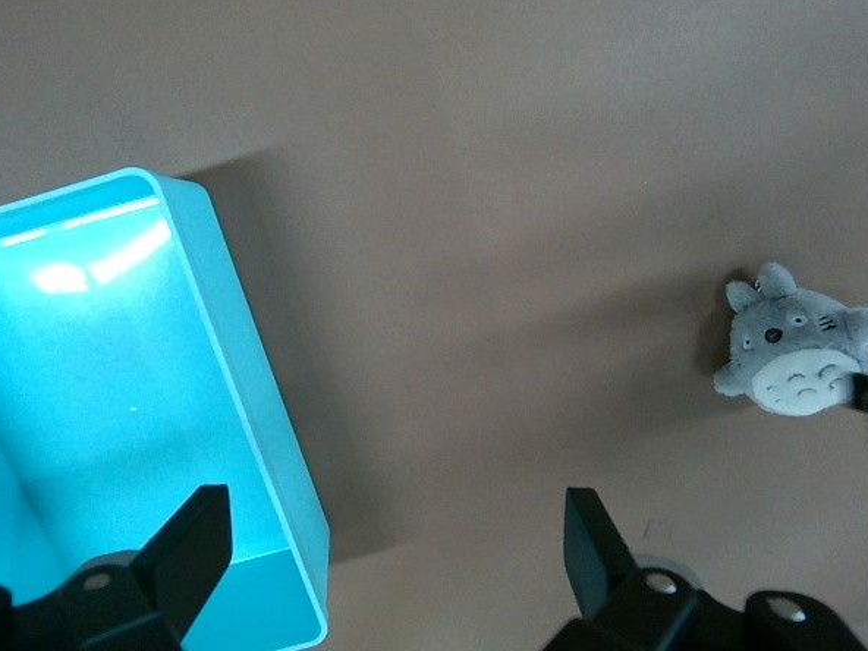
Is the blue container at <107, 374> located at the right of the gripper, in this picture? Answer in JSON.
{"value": false}

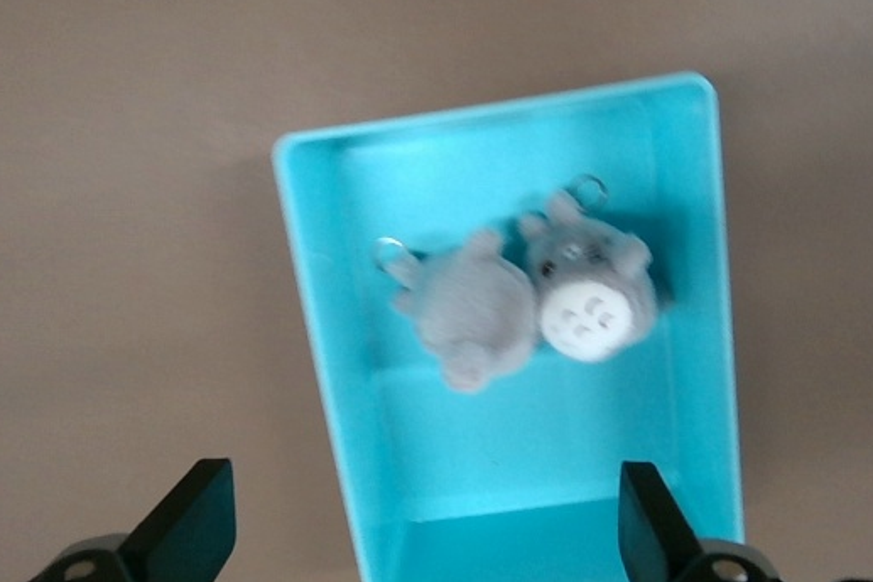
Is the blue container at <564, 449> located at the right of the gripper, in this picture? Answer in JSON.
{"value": true}

